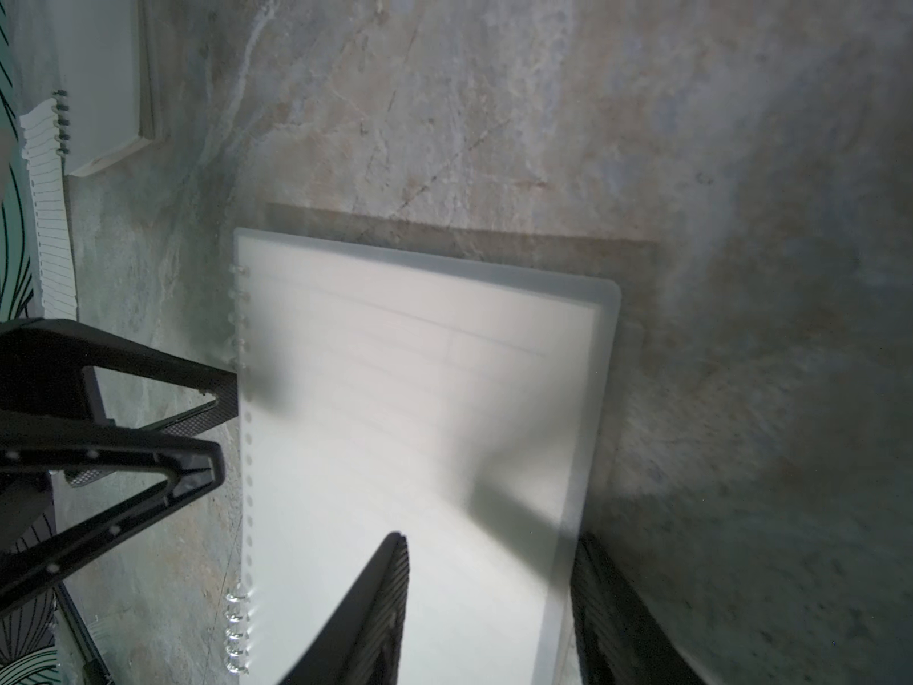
Right now, the white-paged notebook at x=423, y=369 is 5.1 centimeters from the gripper tips.
